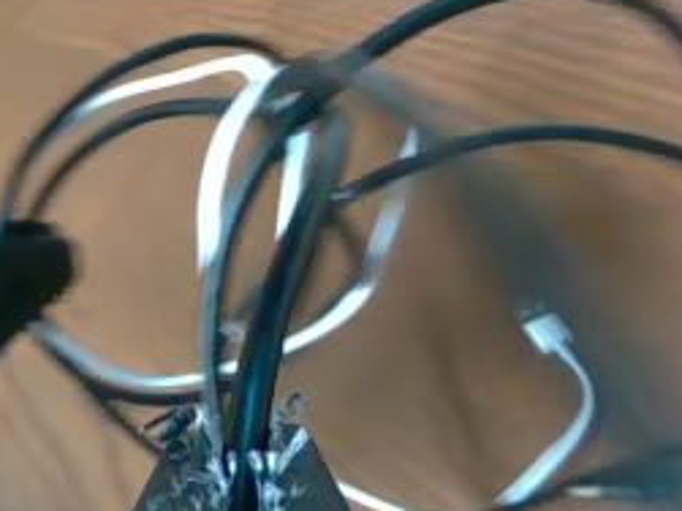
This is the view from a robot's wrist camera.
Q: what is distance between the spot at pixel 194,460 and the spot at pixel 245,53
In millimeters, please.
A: Around 554 millimeters, point to point.
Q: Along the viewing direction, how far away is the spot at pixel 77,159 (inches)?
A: Close to 25.7 inches.
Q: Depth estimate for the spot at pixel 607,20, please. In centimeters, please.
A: It's roughly 44.5 centimeters from the lens.
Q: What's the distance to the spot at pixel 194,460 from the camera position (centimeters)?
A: The depth is 8.4 centimeters.
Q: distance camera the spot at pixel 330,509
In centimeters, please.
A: Roughly 7.7 centimeters from the viewpoint.
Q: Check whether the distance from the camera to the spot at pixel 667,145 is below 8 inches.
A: No.
